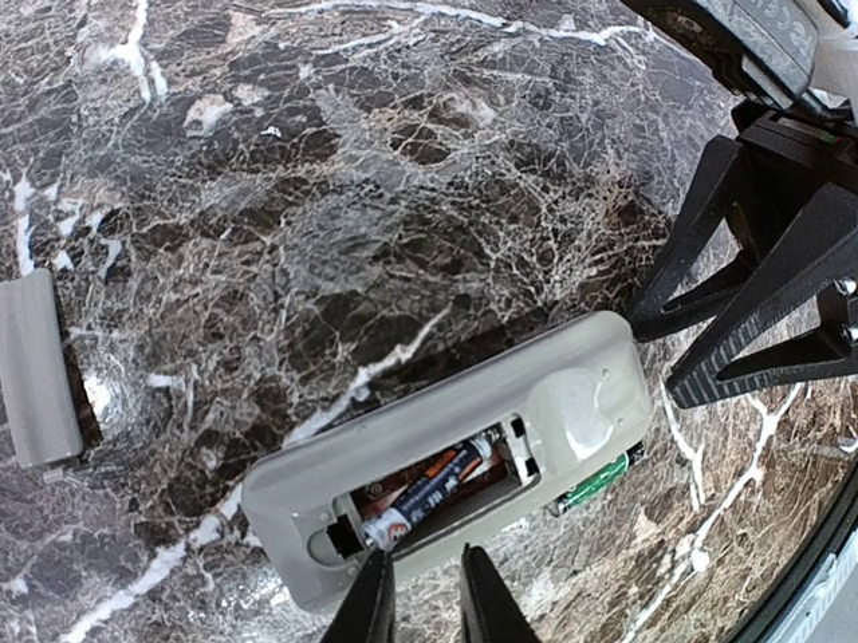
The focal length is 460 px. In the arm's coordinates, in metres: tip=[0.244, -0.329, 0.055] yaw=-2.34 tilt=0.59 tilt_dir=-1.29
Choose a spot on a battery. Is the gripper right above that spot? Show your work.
Battery: at (460, 461)
Where the gripper would land: (428, 567)
Gap right in the picture ≈ 0.016 m
Gap up in the picture ≈ 0.020 m
Picture right, in the arm's axes = (cos(yaw), sin(yaw)) = (cos(-2.34), sin(-2.34)) = (-0.696, -0.718)
Picture up, in the arm's axes = (-sin(yaw), cos(yaw)) = (0.718, -0.696)
Move = gap right * picture right + gap up * picture up = 0.016 * (-0.696, -0.718) + 0.020 * (0.718, -0.696) = (0.003, -0.025) m
Target = tip + move = (0.244, -0.329) + (0.003, -0.025) = (0.247, -0.354) m
Distance to move = sqrt(0.003^2 + (-0.025)^2) = 0.025 m
Lined up (within 0.02 m)? 0.025 >= 0.02, so no
